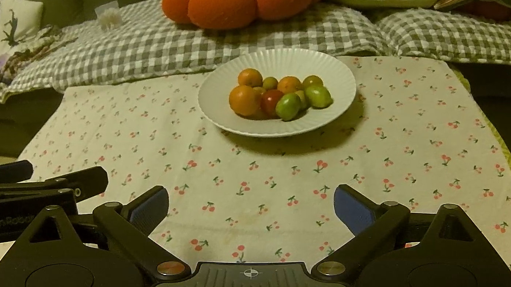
true width of the green fruit at (289, 105): 3.4 cm
the white plate or the green fruit at (289, 105) farther away: the white plate
